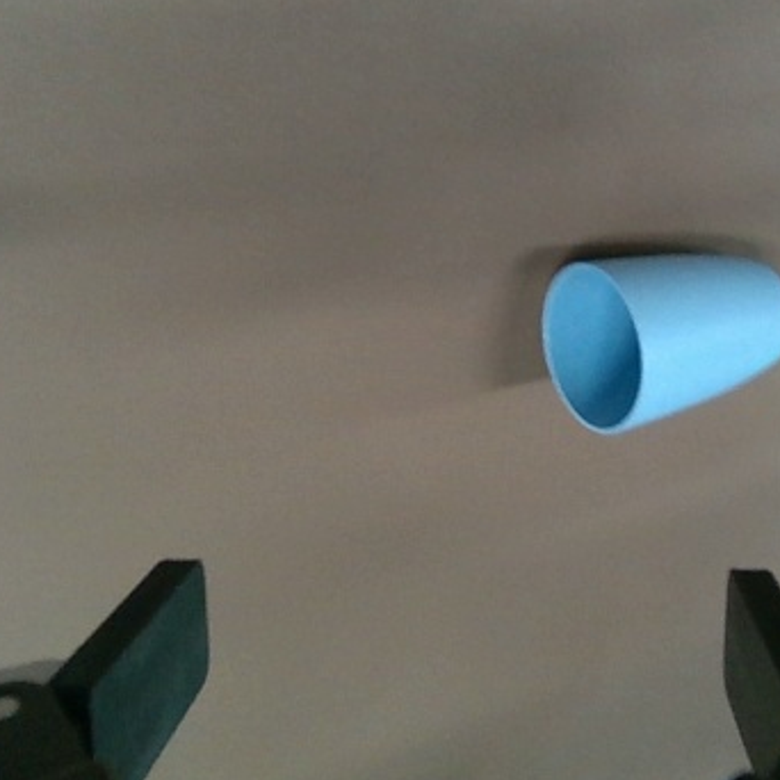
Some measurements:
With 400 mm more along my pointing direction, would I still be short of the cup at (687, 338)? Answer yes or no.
no
